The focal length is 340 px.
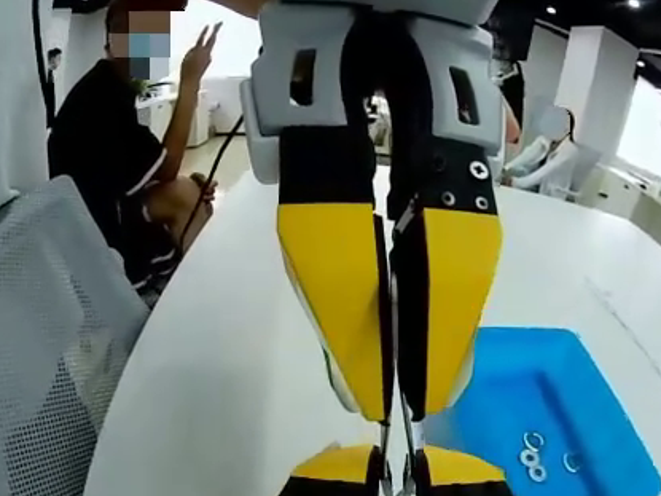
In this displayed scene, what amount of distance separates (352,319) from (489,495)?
0.185 ft

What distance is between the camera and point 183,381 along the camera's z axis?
23.1cm

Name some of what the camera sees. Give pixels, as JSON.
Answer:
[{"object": "thin metal tweezers", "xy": [389, 485]}, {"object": "person", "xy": [113, 128]}]

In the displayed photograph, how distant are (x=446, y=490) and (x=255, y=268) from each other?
0.33 metres

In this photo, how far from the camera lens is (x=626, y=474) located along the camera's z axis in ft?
0.40

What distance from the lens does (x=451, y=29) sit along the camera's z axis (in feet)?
0.33

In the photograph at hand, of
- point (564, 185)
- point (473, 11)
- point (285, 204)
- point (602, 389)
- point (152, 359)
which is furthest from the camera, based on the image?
point (564, 185)

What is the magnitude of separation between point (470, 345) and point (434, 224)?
0.03 metres

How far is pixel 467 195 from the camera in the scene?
0.08 meters

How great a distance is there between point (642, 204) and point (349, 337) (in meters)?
3.36

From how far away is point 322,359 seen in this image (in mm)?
263

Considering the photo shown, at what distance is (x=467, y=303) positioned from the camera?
2.72 inches

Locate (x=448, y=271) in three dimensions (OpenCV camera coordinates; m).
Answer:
(0.026, 0.005, 0.071)

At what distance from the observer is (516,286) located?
1.254 feet

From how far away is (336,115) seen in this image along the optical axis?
0.268 ft

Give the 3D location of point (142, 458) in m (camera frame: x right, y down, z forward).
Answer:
(-0.136, 0.130, 0.169)

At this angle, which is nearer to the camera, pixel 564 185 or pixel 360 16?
pixel 360 16

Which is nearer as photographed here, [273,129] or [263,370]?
[273,129]
